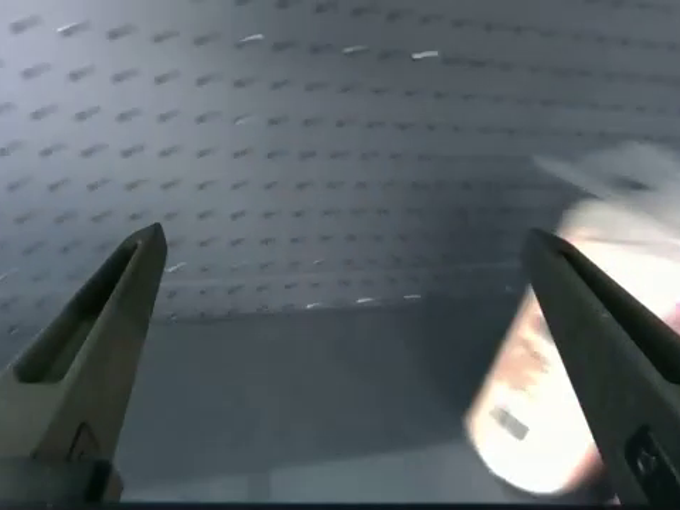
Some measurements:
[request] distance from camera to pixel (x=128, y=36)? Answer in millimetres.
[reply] 306 millimetres
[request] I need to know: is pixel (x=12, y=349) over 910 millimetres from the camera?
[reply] no
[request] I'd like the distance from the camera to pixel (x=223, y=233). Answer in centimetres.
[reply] 40.8 centimetres
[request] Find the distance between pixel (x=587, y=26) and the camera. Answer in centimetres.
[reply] 39.8 centimetres
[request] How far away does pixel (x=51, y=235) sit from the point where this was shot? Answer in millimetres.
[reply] 361 millimetres
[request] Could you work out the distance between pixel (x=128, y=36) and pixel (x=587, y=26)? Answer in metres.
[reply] 0.365 metres
